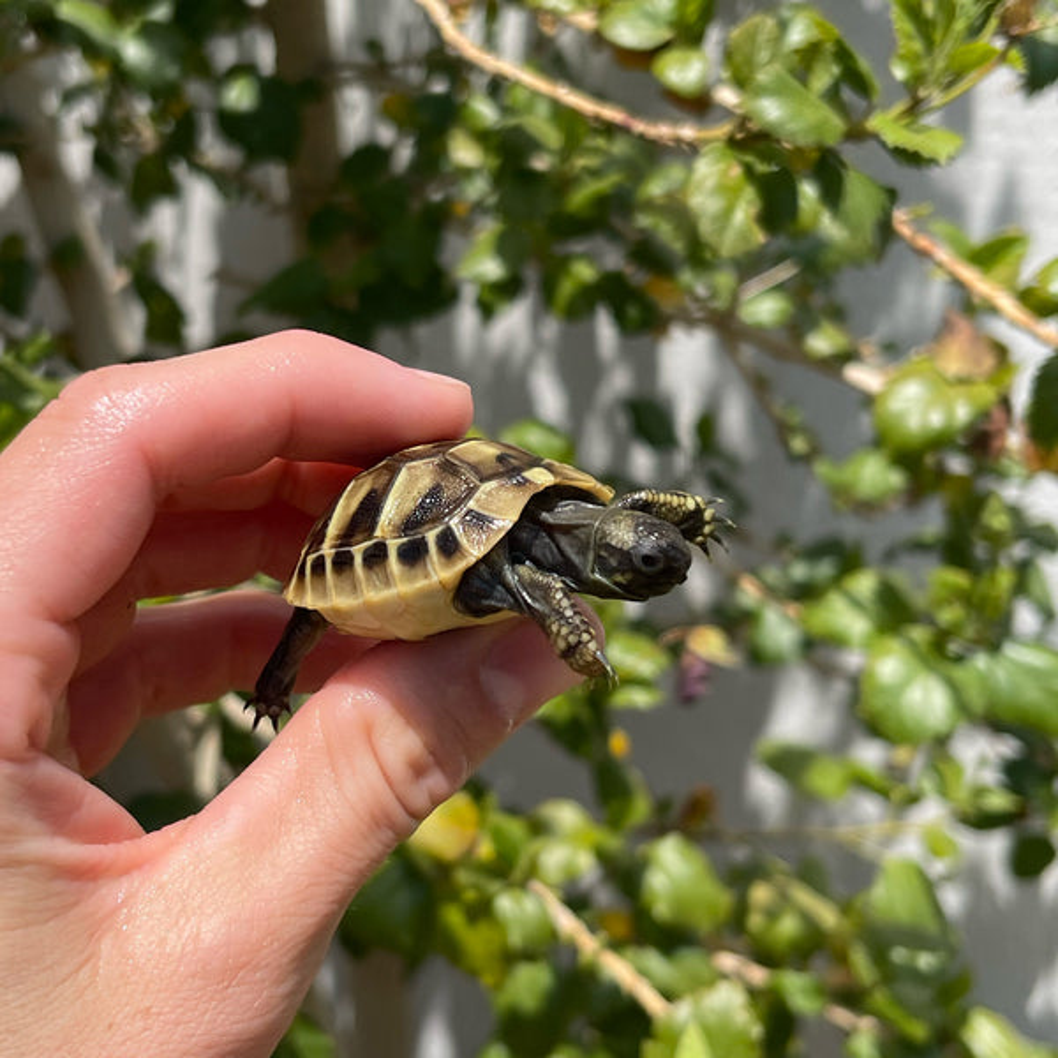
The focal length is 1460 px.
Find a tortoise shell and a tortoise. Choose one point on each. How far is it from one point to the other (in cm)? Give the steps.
Tortoise shell: pixel (422, 533), depth ~ 17.6 cm
Tortoise: pixel (480, 554), depth ~ 17.3 cm
Difference across the image ~ 0.8 cm
Depth difference = 17.6 - 17.3 = 0.3 cm
Distance = sqrt(difference across the image**2 + depth difference**2) = sqrt(0.8**2 + 0.3**2) = 0.9 cm
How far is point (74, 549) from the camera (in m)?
0.17
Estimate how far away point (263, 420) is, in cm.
18.6
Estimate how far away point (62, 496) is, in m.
0.17
